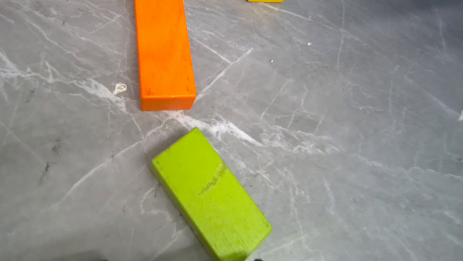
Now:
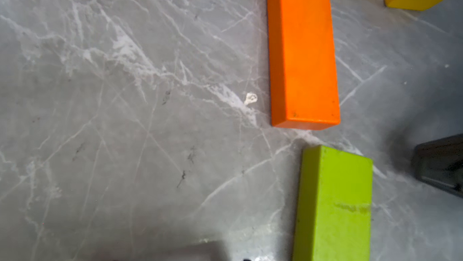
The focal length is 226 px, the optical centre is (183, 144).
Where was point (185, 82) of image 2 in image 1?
[50, 80]
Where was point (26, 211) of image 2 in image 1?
out of view
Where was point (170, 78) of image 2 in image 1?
[35, 78]
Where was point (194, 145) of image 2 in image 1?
[59, 137]
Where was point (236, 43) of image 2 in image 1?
[105, 42]
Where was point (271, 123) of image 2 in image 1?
[141, 108]
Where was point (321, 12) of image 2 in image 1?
[175, 6]
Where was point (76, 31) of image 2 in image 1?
out of view
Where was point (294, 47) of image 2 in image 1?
[150, 36]
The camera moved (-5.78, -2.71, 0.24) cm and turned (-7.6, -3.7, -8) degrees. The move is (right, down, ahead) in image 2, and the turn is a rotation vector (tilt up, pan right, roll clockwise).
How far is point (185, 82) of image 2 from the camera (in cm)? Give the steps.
In image 1: (50, 80)
Lens distortion: small
With the camera's turn undone = (50, 80) rotated by (7.6, 3.7, 8) degrees = (75, 31)
Parallax in x = 75 - 185 = -110 px
Pixels from centre = 75 - 183 = -108 px
Depth = (focal length × move right - pixels from centre × move ahead) / parallax = (226 × (-5.78) - (-108) × 0.24) / (-110) = (-1306.28 - (-25.92)) / (-110) = -1280.36 / (-110) = 11.6 cm
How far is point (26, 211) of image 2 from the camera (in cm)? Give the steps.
In image 1: out of view, so can't triangulate
Depth ≈ 9.8 cm
